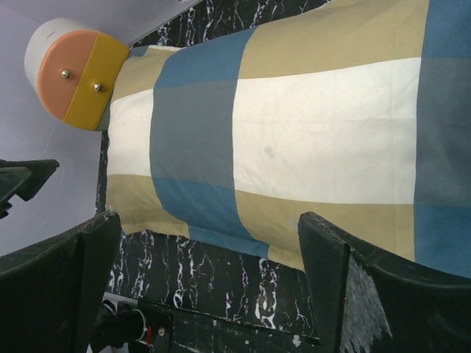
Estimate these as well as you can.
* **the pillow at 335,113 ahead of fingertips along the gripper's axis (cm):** 17.3
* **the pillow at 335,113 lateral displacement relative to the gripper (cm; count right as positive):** +12.2
